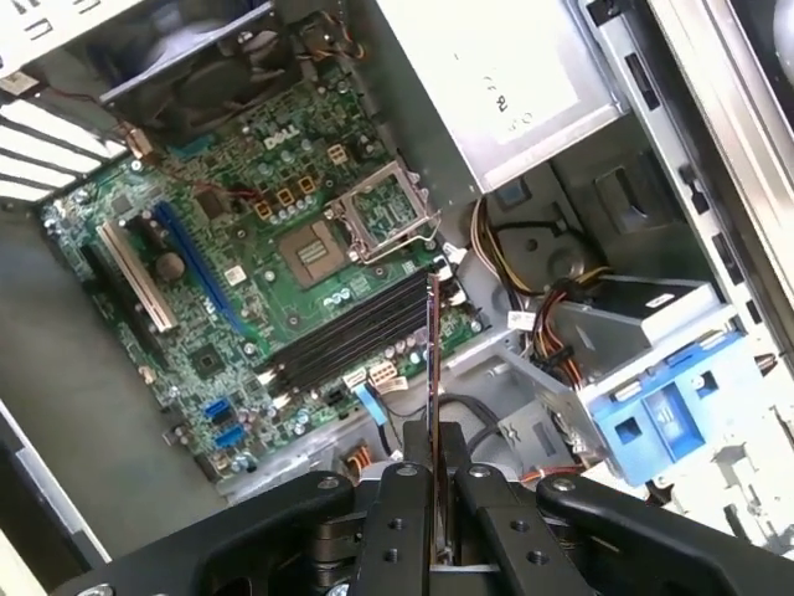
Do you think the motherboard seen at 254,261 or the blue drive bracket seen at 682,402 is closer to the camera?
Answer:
The blue drive bracket
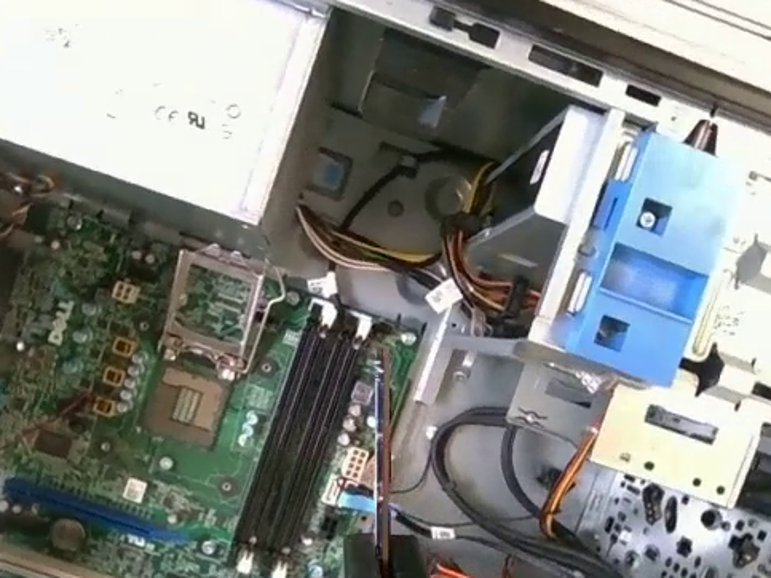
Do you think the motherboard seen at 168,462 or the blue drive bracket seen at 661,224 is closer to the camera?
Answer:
The blue drive bracket
